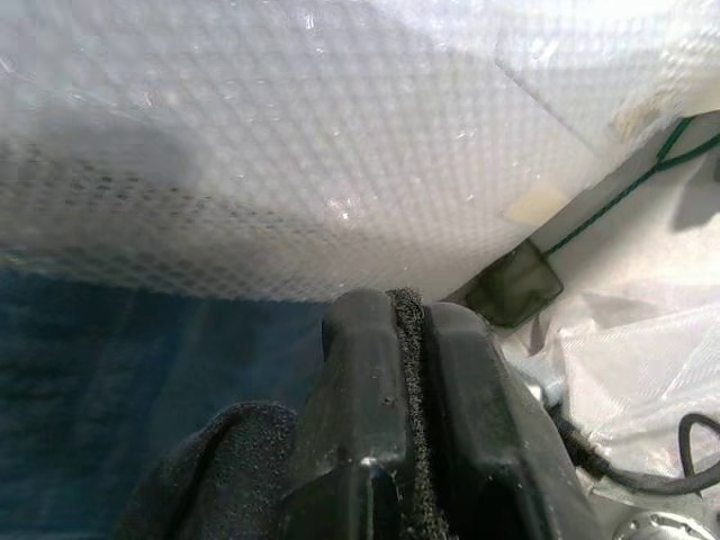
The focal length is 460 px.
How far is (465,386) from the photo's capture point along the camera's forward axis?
6.4 cm

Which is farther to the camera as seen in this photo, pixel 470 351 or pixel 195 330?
pixel 195 330

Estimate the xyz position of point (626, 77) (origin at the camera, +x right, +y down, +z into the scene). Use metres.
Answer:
(0.146, -0.108, 0.253)

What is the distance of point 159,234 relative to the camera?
0.197 m

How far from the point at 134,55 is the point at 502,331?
462mm

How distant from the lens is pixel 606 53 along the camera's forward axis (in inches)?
8.98

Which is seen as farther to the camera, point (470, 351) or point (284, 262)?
point (284, 262)

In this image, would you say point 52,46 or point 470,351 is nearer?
point 470,351

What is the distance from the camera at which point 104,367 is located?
0.252m

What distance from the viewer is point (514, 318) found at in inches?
19.90

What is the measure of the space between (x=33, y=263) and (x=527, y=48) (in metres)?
0.228

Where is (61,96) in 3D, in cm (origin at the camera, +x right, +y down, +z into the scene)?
(-9.1, -5.2, 13.7)

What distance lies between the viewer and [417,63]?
0.180m

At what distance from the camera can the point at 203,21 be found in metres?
0.135

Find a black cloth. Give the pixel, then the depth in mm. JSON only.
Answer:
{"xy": [214, 473], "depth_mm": 104}

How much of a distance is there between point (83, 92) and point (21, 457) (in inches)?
9.16

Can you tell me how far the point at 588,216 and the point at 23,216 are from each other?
477 mm

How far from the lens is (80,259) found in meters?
0.193
